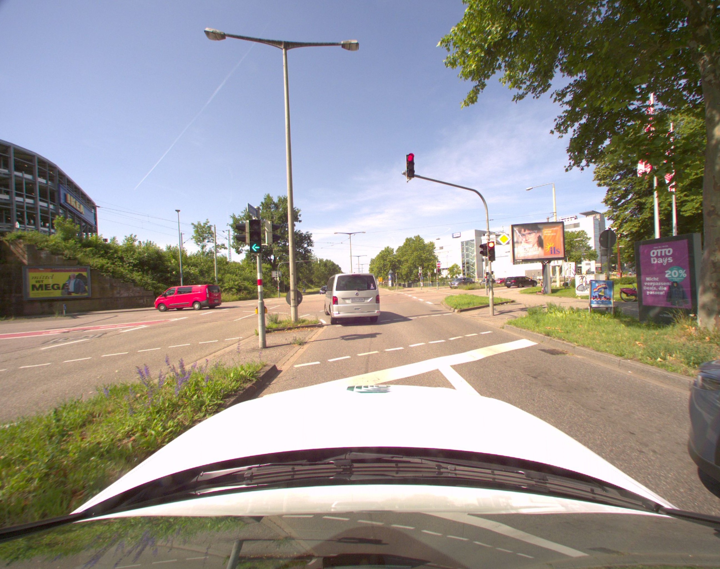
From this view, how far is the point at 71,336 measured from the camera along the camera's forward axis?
11004mm

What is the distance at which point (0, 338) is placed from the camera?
11138 millimetres

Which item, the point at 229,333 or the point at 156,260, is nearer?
the point at 229,333

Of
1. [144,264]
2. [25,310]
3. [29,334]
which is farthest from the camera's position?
[144,264]

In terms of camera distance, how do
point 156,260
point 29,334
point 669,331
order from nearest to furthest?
1. point 669,331
2. point 29,334
3. point 156,260

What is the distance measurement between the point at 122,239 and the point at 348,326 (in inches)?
1414

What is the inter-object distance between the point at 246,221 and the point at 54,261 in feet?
97.8

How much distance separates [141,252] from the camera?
29.3 meters

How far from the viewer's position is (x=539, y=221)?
19799 millimetres

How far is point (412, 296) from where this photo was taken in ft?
86.0

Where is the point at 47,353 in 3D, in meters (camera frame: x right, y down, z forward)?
(-9.20, 2.02, 7.80)

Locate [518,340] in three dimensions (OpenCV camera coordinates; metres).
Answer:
(3.95, 1.46, 6.93)

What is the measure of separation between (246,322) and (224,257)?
157 ft

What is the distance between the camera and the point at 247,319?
13.9 metres

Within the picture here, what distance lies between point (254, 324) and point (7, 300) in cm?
2685

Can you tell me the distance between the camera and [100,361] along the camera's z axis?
6.34 metres

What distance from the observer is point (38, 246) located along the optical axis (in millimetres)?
23202

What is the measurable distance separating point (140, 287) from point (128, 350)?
25224 millimetres

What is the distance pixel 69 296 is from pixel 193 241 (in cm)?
1873

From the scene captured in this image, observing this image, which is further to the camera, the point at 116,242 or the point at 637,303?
the point at 116,242

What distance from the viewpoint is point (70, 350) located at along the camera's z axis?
8024 millimetres

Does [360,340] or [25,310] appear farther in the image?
[25,310]

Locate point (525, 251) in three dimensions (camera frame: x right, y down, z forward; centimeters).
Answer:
(1200, -232, 2010)
